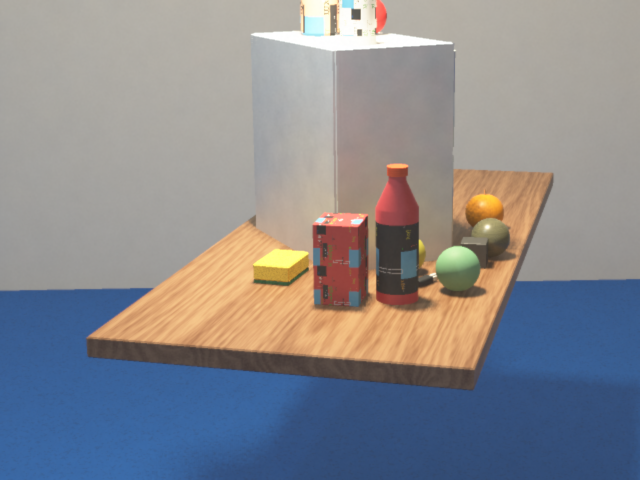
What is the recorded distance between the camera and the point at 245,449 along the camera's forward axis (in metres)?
3.023

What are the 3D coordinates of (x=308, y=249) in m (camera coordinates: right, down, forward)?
(-0.019, 0.016, 1.945)

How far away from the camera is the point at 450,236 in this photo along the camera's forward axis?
1928mm

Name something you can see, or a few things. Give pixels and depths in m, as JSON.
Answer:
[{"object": "ball", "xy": [493, 235], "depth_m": 1.904}, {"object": "bottle", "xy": [397, 240], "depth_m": 1.675}]

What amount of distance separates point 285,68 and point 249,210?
2.416 metres

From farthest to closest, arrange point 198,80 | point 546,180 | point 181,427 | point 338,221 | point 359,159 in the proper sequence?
point 198,80 > point 181,427 > point 546,180 > point 359,159 > point 338,221

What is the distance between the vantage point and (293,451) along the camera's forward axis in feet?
9.867

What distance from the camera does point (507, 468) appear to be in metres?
2.895

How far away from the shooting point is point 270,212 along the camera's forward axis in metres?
2.080

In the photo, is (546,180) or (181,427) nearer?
(546,180)

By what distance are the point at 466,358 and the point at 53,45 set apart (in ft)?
9.977

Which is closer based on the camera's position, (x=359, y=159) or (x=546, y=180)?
(x=359, y=159)

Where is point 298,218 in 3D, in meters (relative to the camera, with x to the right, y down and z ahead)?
(-0.036, -0.036, 1.968)

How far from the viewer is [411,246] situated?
66.29 inches

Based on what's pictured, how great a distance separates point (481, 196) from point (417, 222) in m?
0.437

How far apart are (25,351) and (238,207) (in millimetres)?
986

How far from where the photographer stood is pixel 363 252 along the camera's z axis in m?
1.711

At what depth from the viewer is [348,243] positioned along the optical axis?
167.3cm
